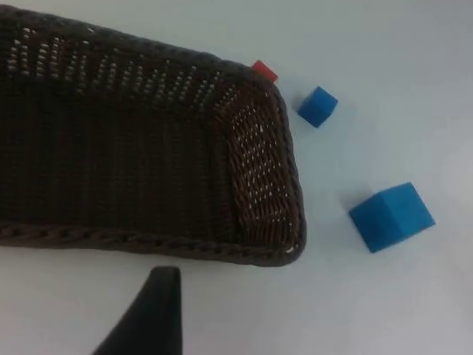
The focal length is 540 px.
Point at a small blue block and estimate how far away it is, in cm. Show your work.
Pixel: (394, 215)
Opposite edges: (360, 231), (422, 200)
Apparent size = sqrt((422 - 360)^2 + (231 - 200)^2) = 69 px
Physical size ≈ 6.7 cm
Distance from the camera = focal length * physical size / apparent size = 540 * 6.7 / 69 = 52.4 cm
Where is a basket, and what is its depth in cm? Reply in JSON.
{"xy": [65, 133], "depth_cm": 46.0}
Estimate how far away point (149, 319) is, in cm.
12.2
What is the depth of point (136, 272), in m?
0.427
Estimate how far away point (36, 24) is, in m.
0.431
